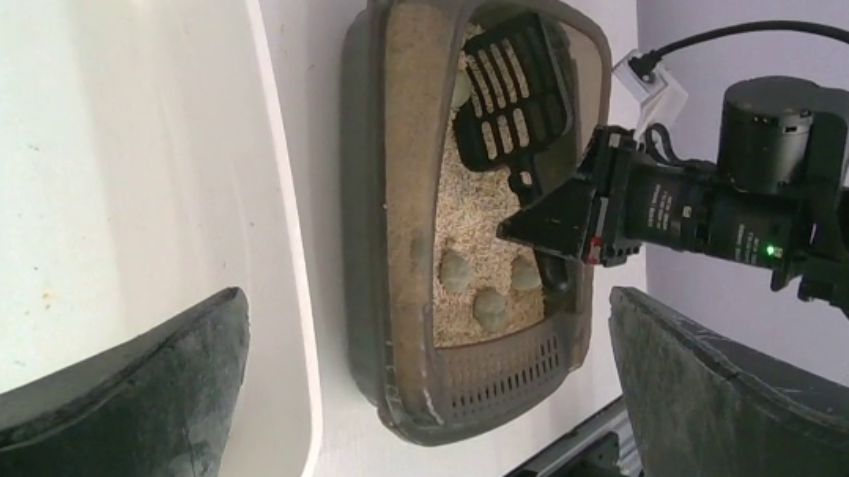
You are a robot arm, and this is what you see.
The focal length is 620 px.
If the camera pans right, will the white plastic tray at 111,177 drift toward the middle of the frame?
No
Sweeping sideways from the photo's centre, which direction gets you to the edge without ever passing the white plastic tray at 111,177, left or right?
Right
